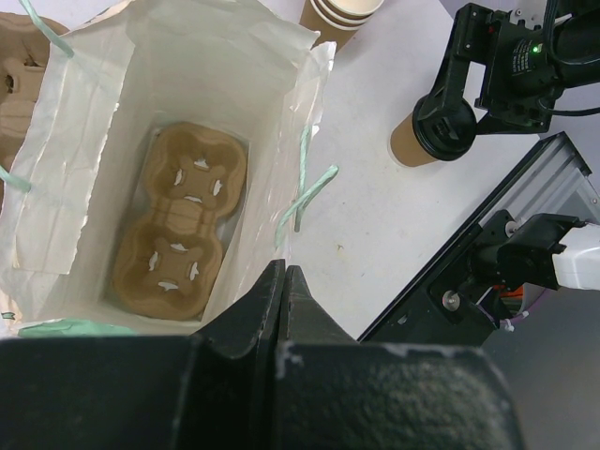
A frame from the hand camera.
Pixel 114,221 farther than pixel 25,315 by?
18.3 cm.
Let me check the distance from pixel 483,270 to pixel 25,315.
53.0 cm.
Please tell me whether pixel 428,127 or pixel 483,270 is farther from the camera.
Pixel 483,270.
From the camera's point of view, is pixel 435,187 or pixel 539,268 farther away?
Pixel 435,187.
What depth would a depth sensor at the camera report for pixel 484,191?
58.3 cm.
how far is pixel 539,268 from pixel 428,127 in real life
21.0 cm.
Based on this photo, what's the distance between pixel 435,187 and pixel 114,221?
43.8 cm.
